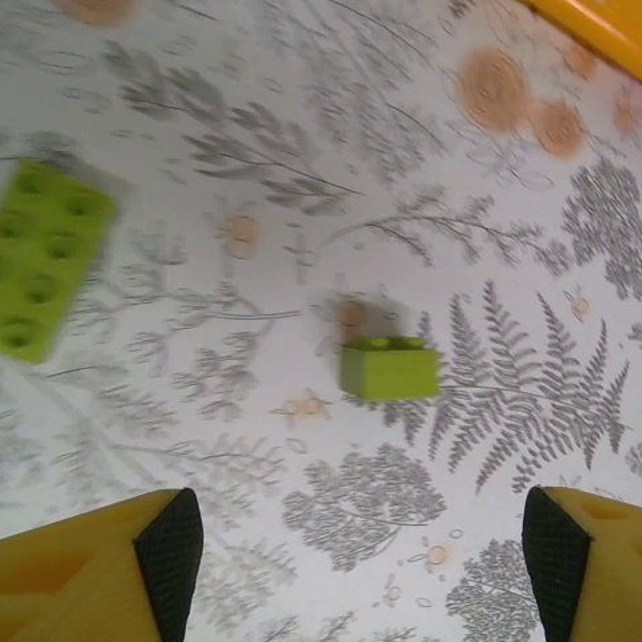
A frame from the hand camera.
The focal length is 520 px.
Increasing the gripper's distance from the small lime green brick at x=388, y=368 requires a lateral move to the left.
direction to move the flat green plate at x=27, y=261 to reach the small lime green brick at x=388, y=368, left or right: right
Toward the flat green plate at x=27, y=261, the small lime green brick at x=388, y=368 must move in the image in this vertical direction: up.
